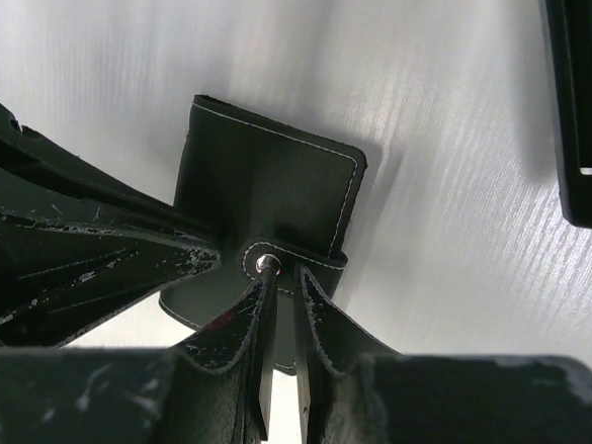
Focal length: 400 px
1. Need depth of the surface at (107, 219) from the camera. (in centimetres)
roughly 12.9 centimetres
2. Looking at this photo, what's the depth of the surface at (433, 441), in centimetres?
roughly 3.0 centimetres
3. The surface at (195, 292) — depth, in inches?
roughly 7.4 inches
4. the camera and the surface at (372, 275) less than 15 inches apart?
yes
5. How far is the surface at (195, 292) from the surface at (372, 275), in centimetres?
roughly 8.4 centimetres
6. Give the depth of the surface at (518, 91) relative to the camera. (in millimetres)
roughly 129 millimetres
